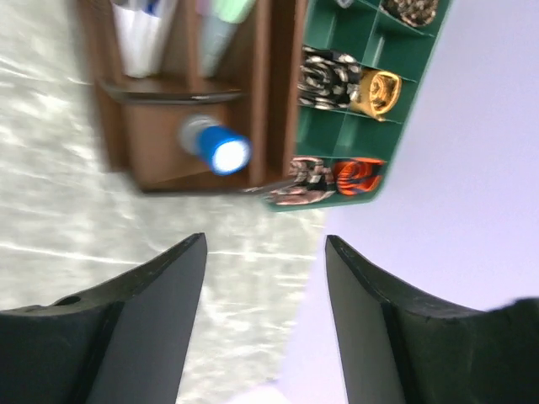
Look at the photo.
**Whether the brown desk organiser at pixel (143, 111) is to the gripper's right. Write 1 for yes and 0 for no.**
0

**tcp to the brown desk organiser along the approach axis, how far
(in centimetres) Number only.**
12.6

